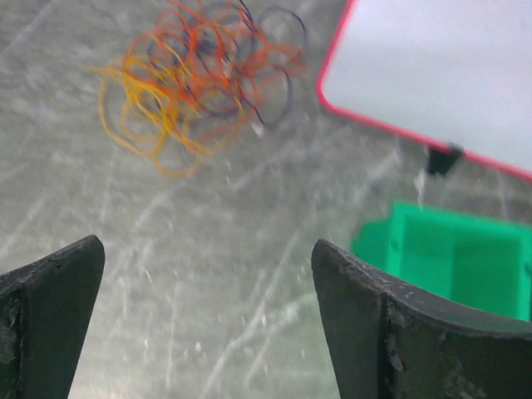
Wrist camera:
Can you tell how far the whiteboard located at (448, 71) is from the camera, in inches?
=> roughly 12.7 inches
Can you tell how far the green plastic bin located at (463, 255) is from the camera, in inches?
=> roughly 13.7 inches
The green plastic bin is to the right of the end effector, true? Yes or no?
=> yes
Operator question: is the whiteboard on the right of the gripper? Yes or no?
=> yes
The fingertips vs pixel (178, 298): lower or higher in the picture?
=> higher
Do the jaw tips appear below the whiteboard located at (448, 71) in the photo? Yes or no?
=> yes
